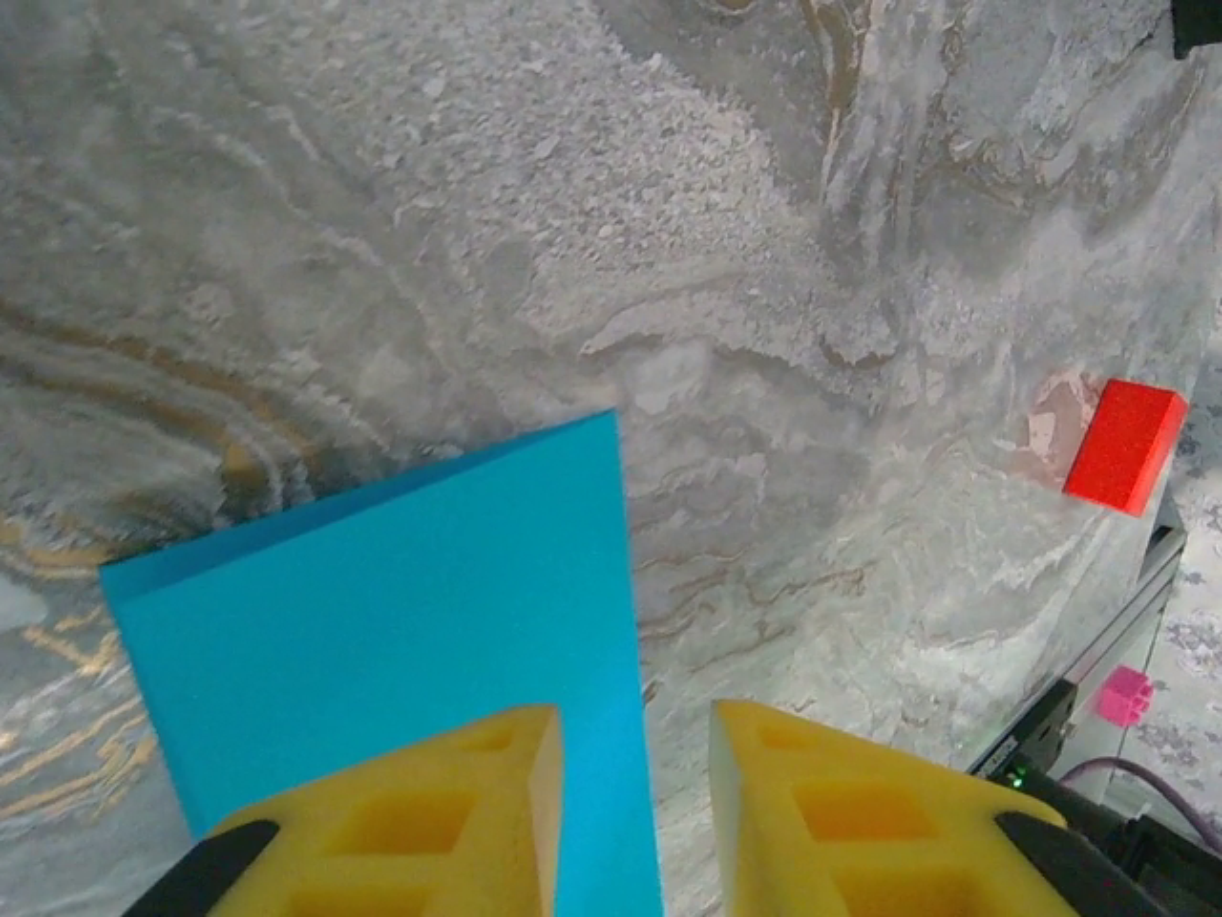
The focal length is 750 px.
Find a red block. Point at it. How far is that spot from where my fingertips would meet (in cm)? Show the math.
Where the fingertips would meet: pixel (630, 741), depth ≈ 9.3 cm
Red block: pixel (1135, 428), depth ≈ 35.3 cm
Ahead = object depth - fingertip depth = 35.3 - 9.3 = 26.0 cm
Right of the fingertips ≈ 24.4 cm
Down from the fingertips ≈ -5.0 cm
Straight-line distance = √(ahead² + right² + down²) = √(26.0² + 24.4² + (-5.0)²) = 36.0 cm
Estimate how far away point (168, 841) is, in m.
0.129
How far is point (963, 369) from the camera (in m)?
0.263
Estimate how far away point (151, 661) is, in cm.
11.3
